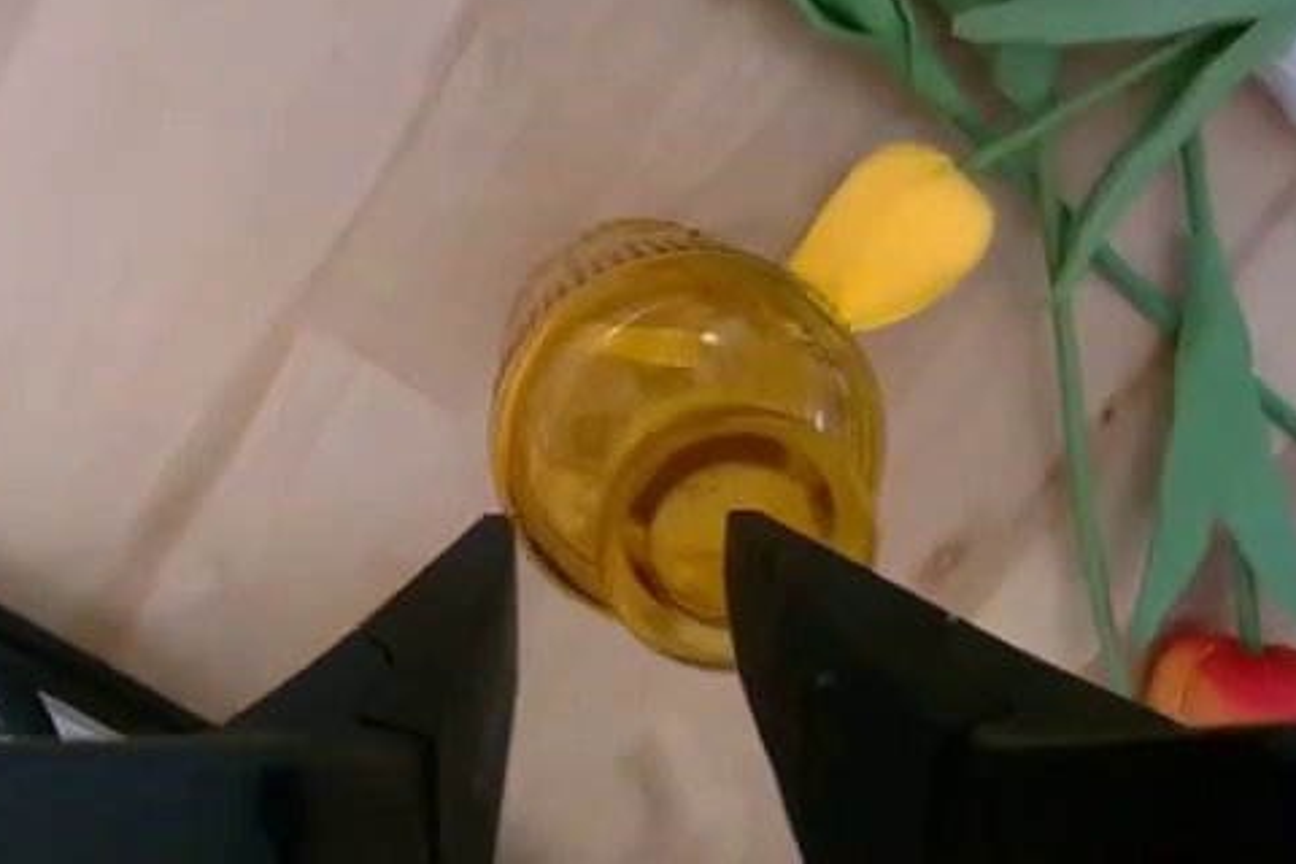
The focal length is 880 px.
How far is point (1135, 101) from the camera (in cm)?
20.3
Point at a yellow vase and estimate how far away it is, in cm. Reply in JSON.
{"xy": [689, 436], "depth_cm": 10.8}
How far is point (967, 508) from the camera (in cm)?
23.2
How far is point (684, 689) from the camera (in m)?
0.246
